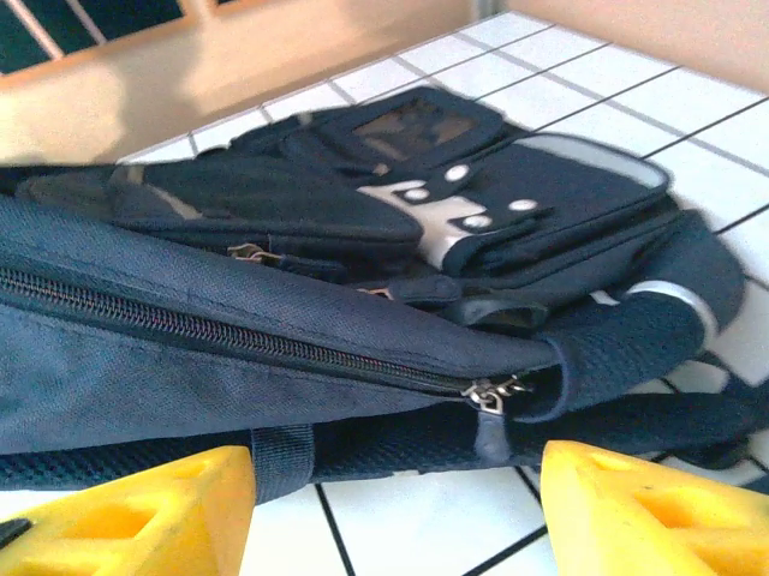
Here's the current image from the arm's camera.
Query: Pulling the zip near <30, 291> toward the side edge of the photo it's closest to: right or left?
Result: Left
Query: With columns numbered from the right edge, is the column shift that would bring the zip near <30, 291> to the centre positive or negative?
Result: Negative
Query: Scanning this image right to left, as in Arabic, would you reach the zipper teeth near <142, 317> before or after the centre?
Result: After
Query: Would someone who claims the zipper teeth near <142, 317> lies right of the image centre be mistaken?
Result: Yes
